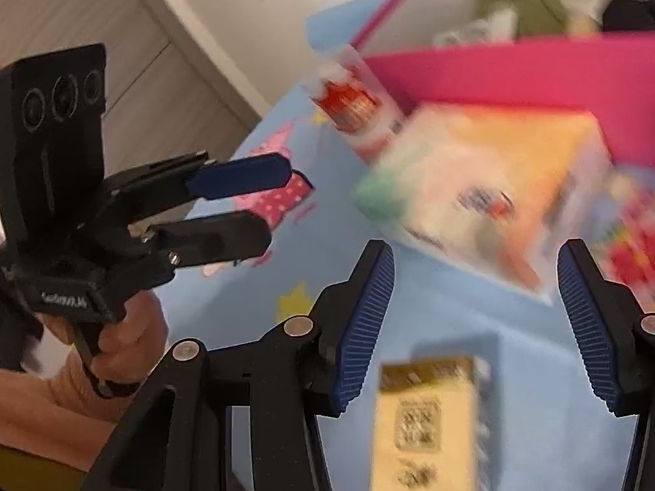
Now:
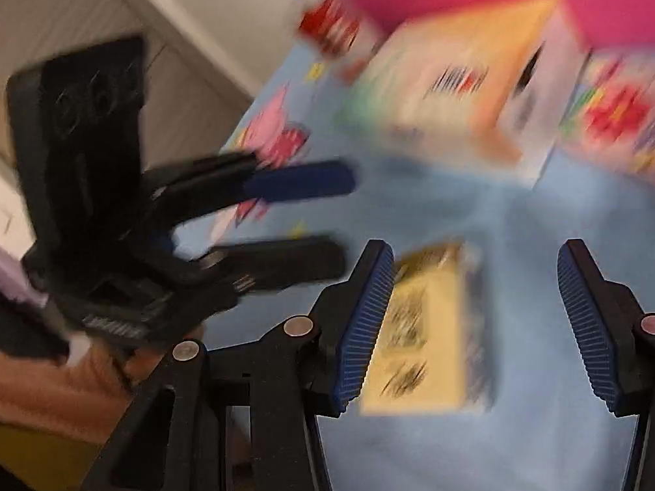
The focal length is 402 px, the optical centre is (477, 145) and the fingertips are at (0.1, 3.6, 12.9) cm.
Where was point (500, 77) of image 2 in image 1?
[531, 209]
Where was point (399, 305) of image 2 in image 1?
[412, 407]
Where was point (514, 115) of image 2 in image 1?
[541, 246]
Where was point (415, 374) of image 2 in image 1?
[427, 475]
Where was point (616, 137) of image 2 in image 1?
[637, 283]
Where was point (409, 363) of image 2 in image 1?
[420, 462]
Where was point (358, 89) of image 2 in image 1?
[377, 175]
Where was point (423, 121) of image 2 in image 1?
[448, 236]
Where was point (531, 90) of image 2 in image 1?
[558, 220]
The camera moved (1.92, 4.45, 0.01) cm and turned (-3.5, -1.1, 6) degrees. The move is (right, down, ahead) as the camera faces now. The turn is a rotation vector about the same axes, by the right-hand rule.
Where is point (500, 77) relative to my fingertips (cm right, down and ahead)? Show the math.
Match in image 1: (531, 209)
Lens distortion: small
With the camera's turn undone = (531, 209) rotated by (3.5, 1.1, -6) degrees = (544, 178)
Parallax in y = 178 - 77 = 101 px
Pixels from centre = 178 - 145 = 33 px
Depth = (focal length * move down - pixels from centre * move ahead) / parallax = (402 * 4.45 - 33 * 0.01) / 101 = (1788.9 - 0.33) / 101 = 1788.57 / 101 = 17.7 cm
Right of the camera = (x - centre x) * depth / focal length = (500 - 477) * 17.7 / 402 = 1.0 cm
Down from the camera = (y - centre y) * depth / focal length = (77 - 145) * 17.7 / 402 = -3.0 cm
Offset = (right, down, depth) - fingertips = (1.0, -3.0, 17.7) - (0.1, 3.6, 12.9) = (0.9, -6.6, 4.8) cm
Would the fingertips close on that exact spot? no
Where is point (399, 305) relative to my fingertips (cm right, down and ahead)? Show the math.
Match in image 1: (412, 407)
Lens distortion: too large to triangulate
Estimated depth ≈ 16.3 cm
Right of the camera ≈ -3.4 cm
Down from the camera ≈ 7.0 cm
Offset = (right, down, depth) - fingertips = (-3.4, 7.0, 16.3) - (0.1, 3.6, 12.9) = (-3.5, 3.4, 3.4) cm
Would the fingertips close on that exact spot? no
